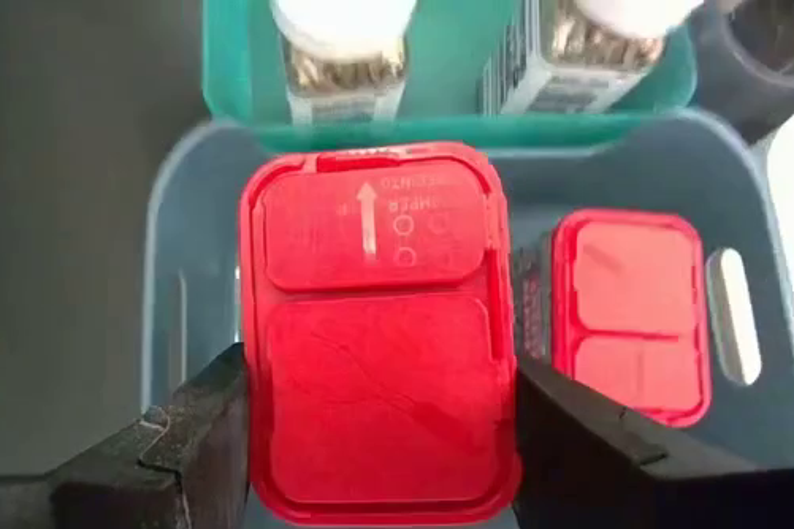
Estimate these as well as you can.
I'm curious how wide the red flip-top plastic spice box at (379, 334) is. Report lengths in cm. 4.6
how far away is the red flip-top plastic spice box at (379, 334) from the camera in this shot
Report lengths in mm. 88
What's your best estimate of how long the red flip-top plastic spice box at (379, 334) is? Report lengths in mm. 65
